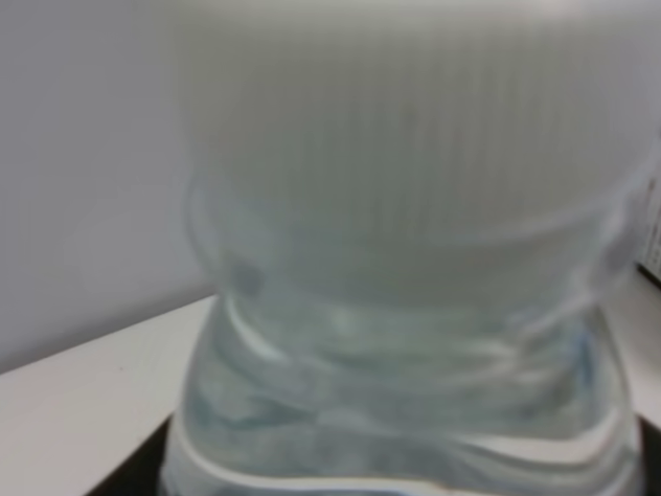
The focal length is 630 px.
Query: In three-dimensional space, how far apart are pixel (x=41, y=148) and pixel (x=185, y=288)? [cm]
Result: 9.4 centimetres
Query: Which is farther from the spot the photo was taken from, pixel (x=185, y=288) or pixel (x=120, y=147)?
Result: pixel (x=185, y=288)
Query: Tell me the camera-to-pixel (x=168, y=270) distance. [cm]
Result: 30.0 centimetres
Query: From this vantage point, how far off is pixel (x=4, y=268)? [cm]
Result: 26.1 centimetres
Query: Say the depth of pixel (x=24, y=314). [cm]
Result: 27.1 centimetres
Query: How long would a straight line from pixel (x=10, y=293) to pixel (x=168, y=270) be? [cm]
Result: 6.6 centimetres
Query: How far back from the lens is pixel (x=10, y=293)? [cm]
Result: 26.4 centimetres
